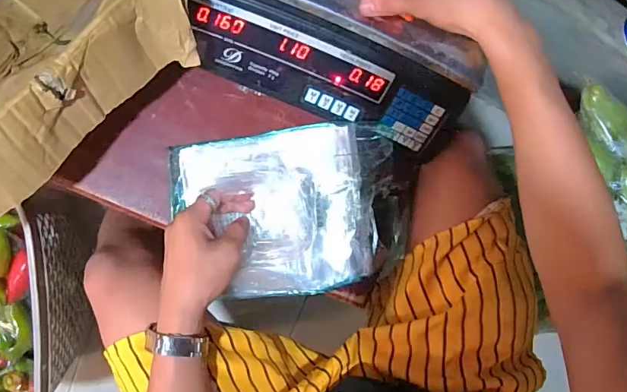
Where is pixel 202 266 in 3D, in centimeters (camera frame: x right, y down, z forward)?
(-10.1, 6.6, 42.3)

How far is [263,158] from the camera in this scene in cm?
52.0

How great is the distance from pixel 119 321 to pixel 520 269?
0.435 m

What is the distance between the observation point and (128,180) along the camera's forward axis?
491mm

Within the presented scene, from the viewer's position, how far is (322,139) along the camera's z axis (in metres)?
0.526

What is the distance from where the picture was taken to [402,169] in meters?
0.545

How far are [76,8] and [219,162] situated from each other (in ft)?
0.842

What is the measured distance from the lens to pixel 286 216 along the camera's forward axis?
52.4 cm

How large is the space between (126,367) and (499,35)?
18.42 inches

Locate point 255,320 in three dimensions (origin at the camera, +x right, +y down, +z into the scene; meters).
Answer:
(-0.123, 0.278, 1.022)

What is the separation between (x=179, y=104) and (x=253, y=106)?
0.085 m

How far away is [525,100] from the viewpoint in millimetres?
341

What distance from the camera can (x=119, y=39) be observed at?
369 millimetres

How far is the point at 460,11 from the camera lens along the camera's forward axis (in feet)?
1.182

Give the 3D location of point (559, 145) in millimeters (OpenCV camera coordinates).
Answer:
(197, -37, 333)

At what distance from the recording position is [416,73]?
0.477 m
